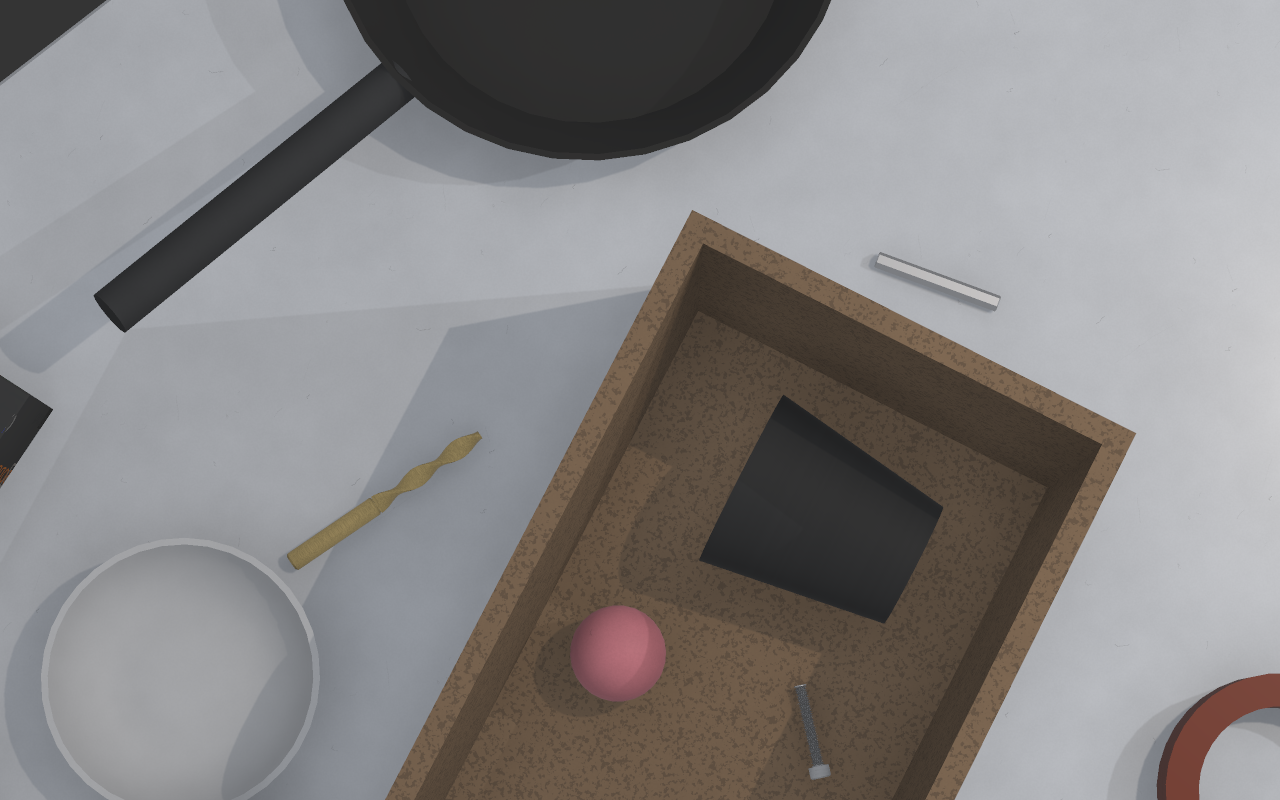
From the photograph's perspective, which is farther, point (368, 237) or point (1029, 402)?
point (368, 237)

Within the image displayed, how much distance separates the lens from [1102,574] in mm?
1331

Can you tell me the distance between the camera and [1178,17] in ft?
4.48

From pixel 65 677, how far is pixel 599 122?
13.86 inches

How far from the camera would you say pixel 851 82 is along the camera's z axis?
136.2 cm

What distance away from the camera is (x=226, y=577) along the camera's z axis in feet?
4.33

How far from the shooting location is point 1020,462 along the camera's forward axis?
4.282 feet

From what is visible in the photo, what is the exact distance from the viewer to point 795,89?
4.469ft

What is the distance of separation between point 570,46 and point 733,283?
188mm

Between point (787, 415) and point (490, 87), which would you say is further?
point (490, 87)

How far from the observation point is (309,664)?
4.279ft

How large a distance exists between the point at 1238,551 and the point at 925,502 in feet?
0.53

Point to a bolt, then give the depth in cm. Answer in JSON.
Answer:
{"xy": [811, 737], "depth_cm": 131.3}

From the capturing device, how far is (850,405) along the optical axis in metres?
1.34

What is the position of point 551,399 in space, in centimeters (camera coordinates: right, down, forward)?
(-4.1, 0.0, 134.4)

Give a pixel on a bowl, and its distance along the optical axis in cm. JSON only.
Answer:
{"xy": [180, 674], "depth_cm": 132.4}

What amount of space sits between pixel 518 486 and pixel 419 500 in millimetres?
46

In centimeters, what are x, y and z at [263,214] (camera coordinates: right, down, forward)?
(-16.8, -8.3, 130.1)
